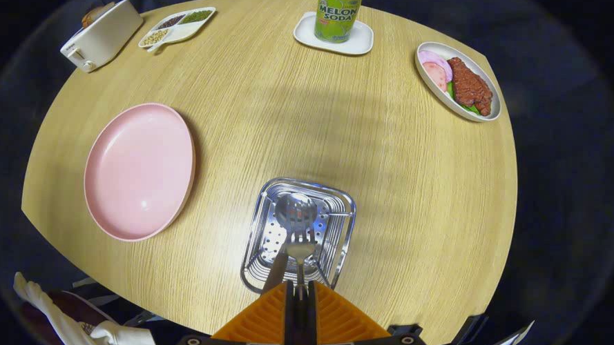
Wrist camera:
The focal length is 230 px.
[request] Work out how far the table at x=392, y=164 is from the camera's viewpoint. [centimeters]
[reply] 27.4 cm.
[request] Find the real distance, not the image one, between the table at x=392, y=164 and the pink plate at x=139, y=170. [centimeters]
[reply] 33.6 cm.
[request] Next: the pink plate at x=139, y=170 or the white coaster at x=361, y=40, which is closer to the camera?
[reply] The pink plate.
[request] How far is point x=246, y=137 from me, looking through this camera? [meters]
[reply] 0.272 m.
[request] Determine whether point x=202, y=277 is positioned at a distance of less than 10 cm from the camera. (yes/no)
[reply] No.
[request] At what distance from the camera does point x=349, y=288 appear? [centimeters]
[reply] 23.4 cm.
